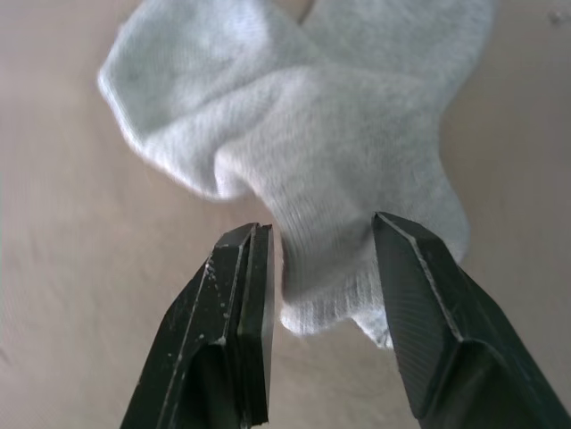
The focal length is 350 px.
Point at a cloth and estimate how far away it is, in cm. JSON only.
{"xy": [314, 115], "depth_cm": 10.6}
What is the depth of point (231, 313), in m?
0.06
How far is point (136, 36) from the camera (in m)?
0.12
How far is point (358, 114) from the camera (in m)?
0.11
